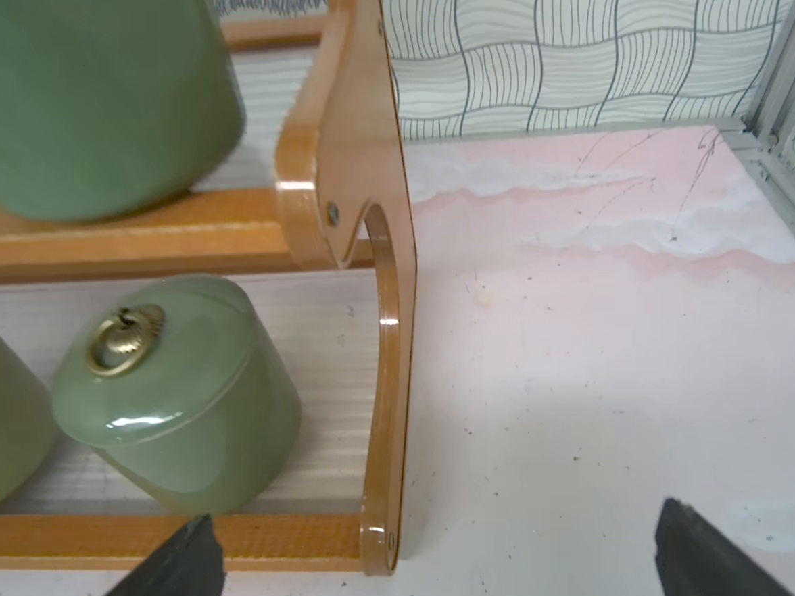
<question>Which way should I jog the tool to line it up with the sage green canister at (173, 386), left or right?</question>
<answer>left</answer>
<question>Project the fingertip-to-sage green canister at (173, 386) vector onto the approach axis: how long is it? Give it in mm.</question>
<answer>62</answer>
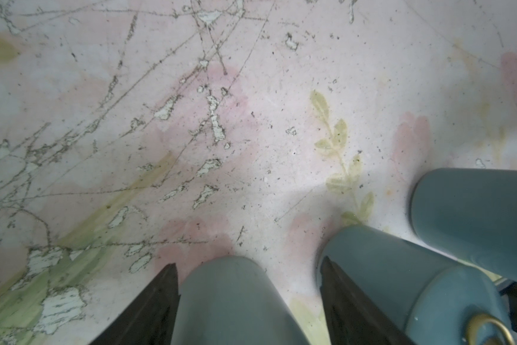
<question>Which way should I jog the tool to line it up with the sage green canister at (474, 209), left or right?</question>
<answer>right</answer>
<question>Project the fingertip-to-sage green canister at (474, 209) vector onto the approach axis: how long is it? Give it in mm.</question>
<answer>56</answer>
